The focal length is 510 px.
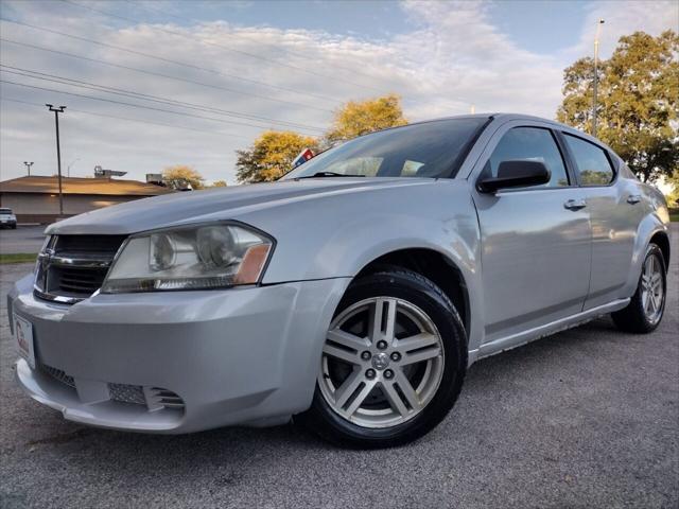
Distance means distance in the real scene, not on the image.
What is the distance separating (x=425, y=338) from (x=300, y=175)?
1506 mm

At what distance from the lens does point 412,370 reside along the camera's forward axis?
218 centimetres

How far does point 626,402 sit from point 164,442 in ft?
7.14

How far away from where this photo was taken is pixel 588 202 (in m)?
3.07

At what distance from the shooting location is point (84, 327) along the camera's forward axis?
1680 millimetres

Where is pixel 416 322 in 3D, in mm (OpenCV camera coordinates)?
(316, 281, 2094)

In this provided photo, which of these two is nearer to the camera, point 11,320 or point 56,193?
point 11,320

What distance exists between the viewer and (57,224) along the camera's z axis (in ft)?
7.13

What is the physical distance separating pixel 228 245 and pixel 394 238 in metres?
0.65

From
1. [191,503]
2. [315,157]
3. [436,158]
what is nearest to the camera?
[191,503]

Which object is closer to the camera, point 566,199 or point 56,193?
point 566,199

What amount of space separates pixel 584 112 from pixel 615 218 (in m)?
41.8

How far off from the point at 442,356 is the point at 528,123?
1622mm

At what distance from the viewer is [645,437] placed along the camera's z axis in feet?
6.99

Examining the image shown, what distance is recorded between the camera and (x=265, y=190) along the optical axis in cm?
226

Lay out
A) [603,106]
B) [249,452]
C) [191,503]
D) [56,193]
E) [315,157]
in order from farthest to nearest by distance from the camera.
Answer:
[56,193] → [603,106] → [315,157] → [249,452] → [191,503]

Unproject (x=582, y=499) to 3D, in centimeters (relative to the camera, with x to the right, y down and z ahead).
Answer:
(80, 81, 167)

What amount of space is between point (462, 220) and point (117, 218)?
1.42 metres

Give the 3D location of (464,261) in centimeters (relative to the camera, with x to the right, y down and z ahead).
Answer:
(54, 3, 222)

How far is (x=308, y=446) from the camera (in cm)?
206

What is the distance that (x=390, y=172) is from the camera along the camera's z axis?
2717 mm

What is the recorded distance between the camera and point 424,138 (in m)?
2.87

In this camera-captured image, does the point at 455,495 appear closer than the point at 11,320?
Yes
